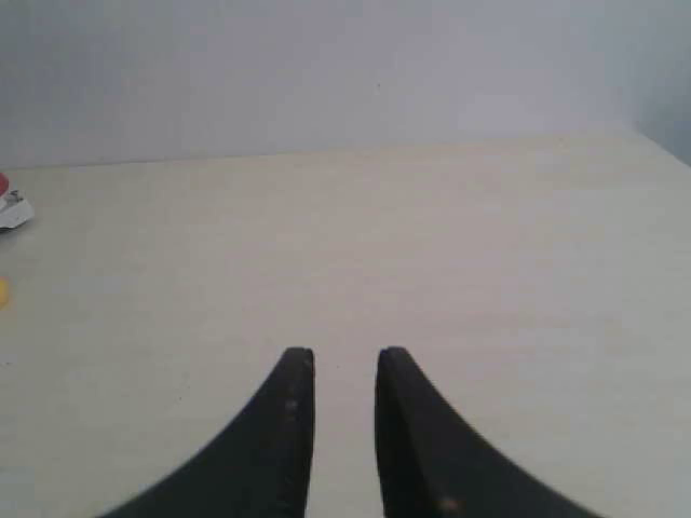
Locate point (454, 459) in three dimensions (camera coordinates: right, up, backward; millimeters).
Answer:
(15, -31, -75)

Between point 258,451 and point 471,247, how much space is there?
428 millimetres

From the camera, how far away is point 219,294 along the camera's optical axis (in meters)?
0.436

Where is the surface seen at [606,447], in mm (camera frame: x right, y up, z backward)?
(152, -121, -312)

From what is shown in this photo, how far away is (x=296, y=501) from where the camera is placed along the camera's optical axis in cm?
9.0

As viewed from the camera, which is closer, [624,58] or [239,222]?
[239,222]

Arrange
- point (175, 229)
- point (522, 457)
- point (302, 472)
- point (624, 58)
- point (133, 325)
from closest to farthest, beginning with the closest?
point (302, 472) → point (522, 457) → point (133, 325) → point (175, 229) → point (624, 58)

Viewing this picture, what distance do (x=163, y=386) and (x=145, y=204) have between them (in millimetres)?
264

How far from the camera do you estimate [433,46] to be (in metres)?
0.638

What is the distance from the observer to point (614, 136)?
27.14 inches

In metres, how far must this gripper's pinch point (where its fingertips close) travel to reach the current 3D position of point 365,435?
0.218

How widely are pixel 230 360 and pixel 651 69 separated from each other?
0.634m

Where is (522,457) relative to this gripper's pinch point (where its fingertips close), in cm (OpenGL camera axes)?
(10.0, -9.2, -18.8)

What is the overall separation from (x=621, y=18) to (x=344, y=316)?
1.685 ft

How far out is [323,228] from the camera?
0.518 meters

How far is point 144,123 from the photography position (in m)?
0.662

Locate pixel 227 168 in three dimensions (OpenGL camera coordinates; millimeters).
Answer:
(-140, 84, -637)

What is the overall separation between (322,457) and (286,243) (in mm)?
228

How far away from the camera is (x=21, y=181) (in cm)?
61.3

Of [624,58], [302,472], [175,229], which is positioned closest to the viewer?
[302,472]

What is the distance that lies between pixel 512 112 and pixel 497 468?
2.235 feet

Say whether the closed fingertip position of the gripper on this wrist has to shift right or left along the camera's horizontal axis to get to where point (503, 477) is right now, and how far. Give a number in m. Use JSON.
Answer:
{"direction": "right", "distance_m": 0.019}

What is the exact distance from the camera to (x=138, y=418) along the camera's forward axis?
336mm

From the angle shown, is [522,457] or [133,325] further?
[133,325]

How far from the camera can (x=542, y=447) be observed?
1.026 feet

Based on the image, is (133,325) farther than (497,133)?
No

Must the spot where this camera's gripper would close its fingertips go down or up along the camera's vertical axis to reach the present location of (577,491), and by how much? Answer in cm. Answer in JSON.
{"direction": "down", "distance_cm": 10.3}
